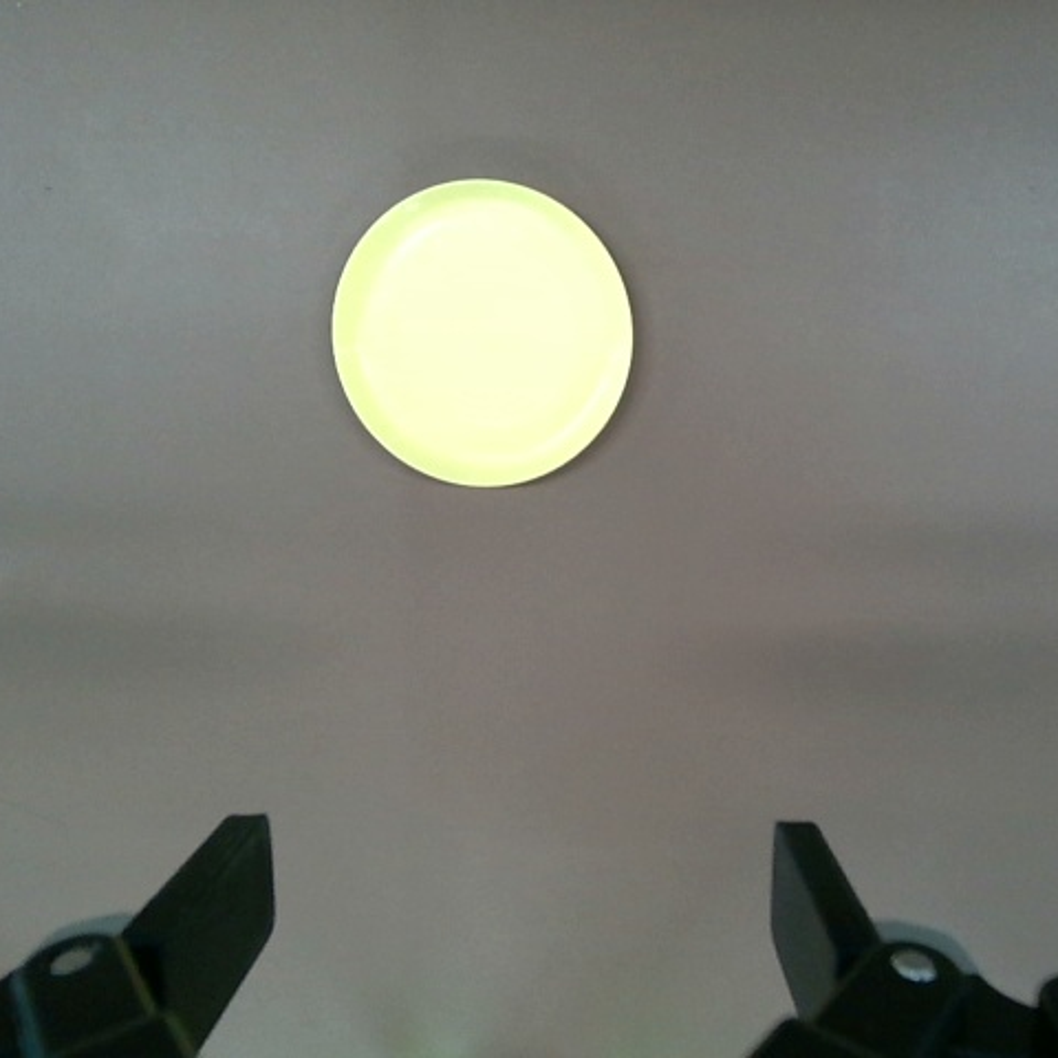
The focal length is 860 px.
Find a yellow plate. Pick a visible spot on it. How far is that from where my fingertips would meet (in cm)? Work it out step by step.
Where the fingertips would meet: at (531, 843), depth: about 16.4 cm
Yellow plate: at (481, 309), depth: about 53.5 cm
Forward = object depth - fingertip depth = 53.5 - 16.4 = 37.1 cm
Right of the fingertips: about -5.6 cm
Down from the fingertips: about -20.0 cm
Distance = sqrt(forward^2 + right^2 + down^2) = sqrt(37.1^2 + (-5.6)^2 + (-20.0)^2) = 42.5 cm
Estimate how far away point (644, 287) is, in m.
0.536
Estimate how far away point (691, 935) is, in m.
0.638
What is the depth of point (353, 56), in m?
0.509
